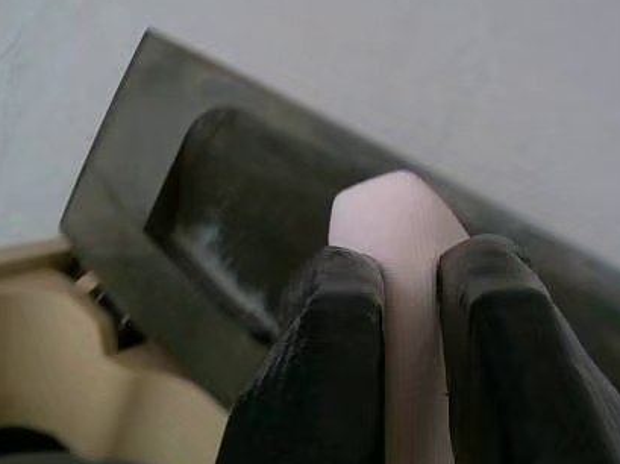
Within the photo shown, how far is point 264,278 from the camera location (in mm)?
320

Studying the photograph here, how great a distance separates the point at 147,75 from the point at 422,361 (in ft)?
0.981

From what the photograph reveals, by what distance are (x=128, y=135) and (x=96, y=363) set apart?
0.409 feet

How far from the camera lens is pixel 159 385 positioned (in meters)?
0.336

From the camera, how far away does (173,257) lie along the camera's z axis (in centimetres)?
34.1

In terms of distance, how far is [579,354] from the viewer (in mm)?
65

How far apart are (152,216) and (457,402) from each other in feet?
0.945

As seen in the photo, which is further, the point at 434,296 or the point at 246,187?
the point at 246,187

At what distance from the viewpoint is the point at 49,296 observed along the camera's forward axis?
1.171ft

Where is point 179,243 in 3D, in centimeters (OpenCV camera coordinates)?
(-6.9, 0.6, 33.9)

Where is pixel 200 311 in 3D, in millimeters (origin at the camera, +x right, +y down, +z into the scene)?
(-57, 42, 335)

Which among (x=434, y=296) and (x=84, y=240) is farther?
(x=84, y=240)

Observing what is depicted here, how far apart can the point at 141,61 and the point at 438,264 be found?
298 millimetres

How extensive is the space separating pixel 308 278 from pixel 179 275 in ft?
0.873

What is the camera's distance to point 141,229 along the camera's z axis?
346 mm

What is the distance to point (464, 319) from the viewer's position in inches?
2.92

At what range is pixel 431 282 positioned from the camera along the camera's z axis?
0.305 ft

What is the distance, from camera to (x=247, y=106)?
1.067 feet

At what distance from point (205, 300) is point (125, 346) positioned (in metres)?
0.056

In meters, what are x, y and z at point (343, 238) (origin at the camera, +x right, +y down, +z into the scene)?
(0.006, 0.001, 0.106)
